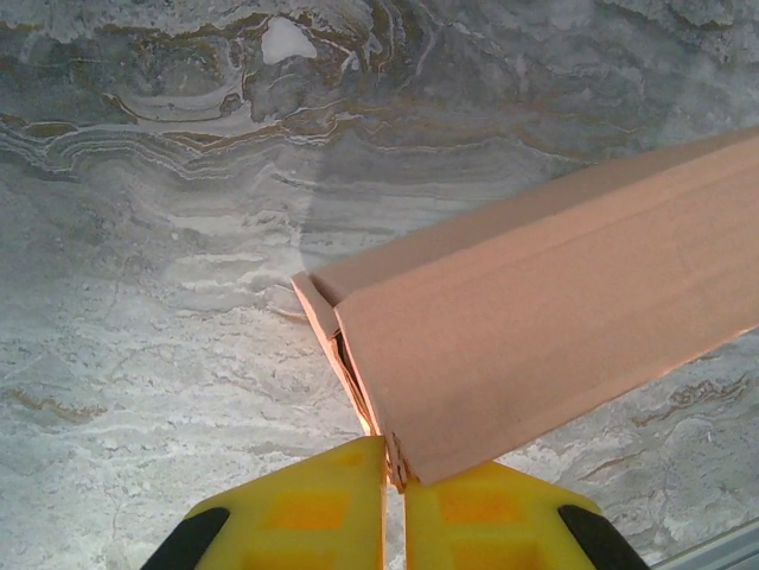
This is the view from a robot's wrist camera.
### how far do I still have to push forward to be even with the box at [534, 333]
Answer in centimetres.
2.4 centimetres

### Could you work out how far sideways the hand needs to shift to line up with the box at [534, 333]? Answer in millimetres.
right: 33 millimetres

